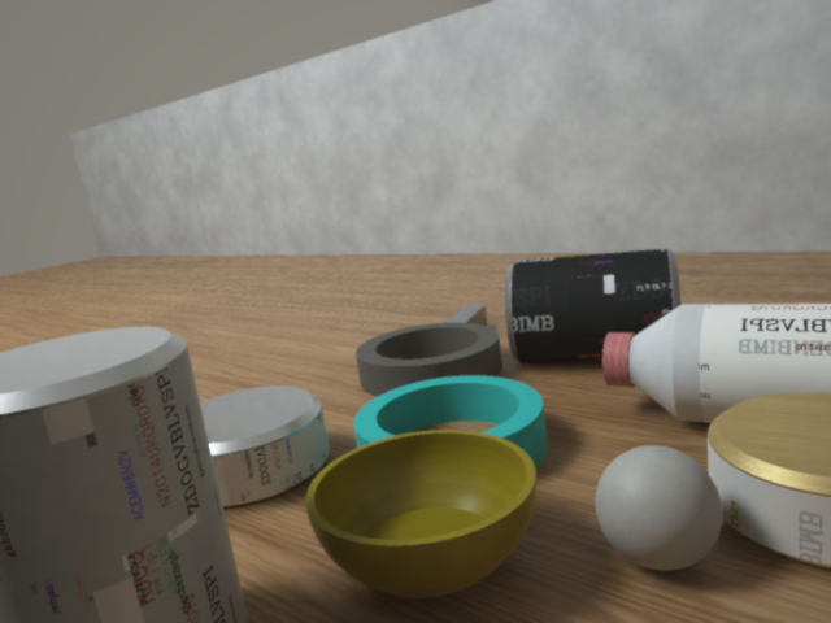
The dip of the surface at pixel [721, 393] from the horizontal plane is 81°.
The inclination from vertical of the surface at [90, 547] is 0°.
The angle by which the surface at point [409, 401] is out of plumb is 0°.
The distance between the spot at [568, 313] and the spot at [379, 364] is 128 mm.
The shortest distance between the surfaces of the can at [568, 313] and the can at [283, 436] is 142 mm.
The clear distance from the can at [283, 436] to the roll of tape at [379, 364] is 68 mm.
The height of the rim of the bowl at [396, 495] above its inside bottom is 29 mm.
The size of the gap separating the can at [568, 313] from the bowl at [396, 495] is 162 mm.
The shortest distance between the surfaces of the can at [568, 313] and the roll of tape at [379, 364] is 9 mm.
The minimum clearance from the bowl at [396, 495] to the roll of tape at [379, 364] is 135 mm.
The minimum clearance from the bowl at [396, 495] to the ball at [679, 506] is 22 mm.
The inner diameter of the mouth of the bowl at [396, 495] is 80 mm.
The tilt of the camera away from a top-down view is 77°.
